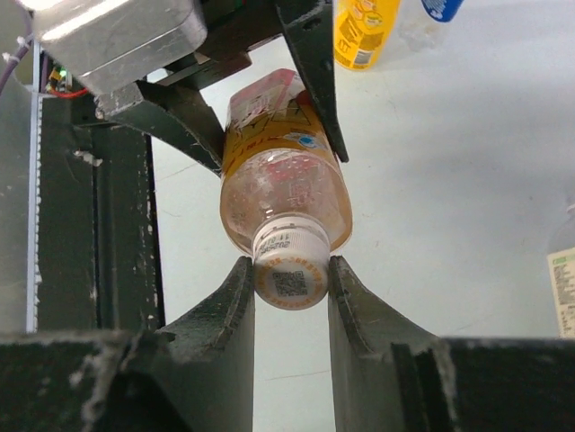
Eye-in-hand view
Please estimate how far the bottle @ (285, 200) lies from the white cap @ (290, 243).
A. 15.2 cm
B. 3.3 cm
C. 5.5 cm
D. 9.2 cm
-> B
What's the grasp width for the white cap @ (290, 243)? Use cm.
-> 2.6 cm
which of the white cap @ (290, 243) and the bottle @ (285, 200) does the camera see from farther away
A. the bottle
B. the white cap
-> A
